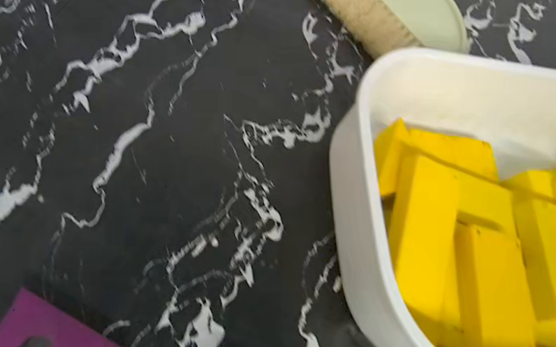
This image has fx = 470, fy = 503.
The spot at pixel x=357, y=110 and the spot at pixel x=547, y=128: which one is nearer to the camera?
The spot at pixel x=357, y=110
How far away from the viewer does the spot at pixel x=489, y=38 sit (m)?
0.410 metres
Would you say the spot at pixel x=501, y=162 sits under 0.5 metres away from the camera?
Yes
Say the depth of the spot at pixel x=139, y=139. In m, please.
0.273 metres
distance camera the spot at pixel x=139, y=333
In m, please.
0.241 metres
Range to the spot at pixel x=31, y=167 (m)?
0.245 metres
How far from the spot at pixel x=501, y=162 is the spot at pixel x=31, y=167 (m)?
0.299 metres
